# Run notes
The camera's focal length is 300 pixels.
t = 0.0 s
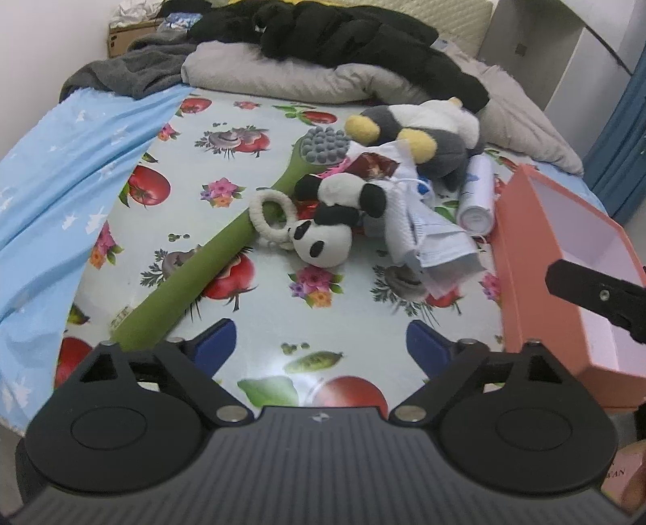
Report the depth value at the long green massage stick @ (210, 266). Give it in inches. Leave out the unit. 11.2
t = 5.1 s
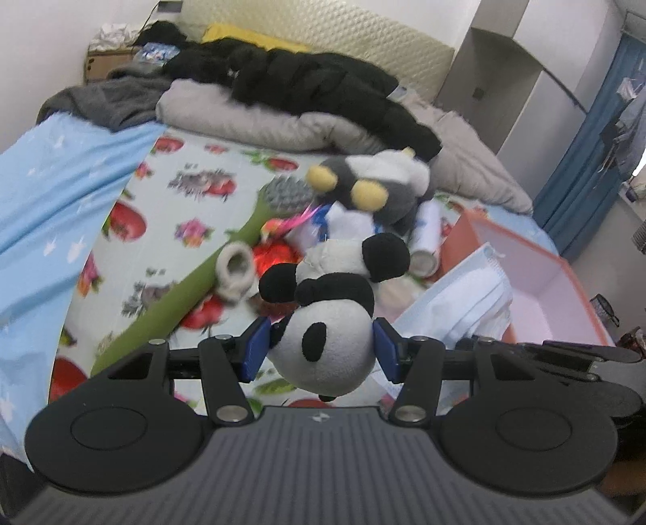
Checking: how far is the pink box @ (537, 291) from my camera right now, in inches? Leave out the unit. 22.2
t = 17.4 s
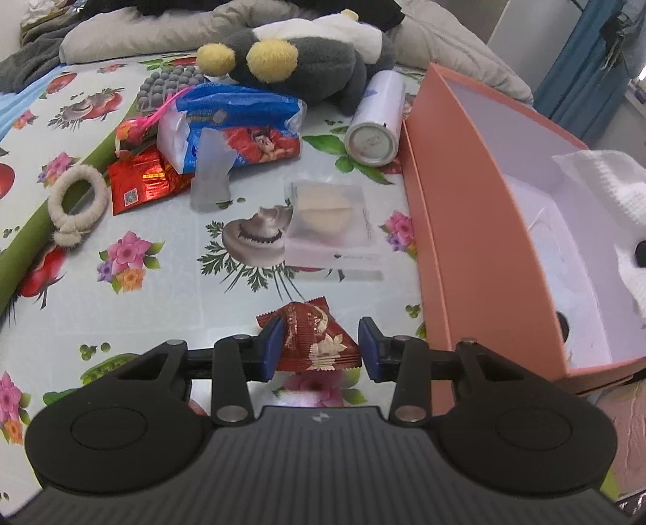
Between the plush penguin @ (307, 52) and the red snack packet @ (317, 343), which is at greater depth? plush penguin
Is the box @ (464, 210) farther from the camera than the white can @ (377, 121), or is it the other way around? white can
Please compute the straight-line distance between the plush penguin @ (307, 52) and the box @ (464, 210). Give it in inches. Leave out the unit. 8.9
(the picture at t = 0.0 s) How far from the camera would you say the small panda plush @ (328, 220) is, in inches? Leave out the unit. 11.8
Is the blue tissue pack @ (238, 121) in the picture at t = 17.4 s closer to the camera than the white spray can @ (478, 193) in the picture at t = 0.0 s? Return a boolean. true
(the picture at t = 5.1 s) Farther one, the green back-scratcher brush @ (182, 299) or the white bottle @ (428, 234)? white bottle
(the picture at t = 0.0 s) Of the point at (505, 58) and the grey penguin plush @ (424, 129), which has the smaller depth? grey penguin plush @ (424, 129)
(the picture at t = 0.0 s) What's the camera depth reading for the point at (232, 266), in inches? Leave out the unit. 12.4
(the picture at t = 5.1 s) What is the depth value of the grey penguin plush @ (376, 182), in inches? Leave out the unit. 18.9
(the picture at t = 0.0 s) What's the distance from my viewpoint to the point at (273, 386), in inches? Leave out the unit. 9.6
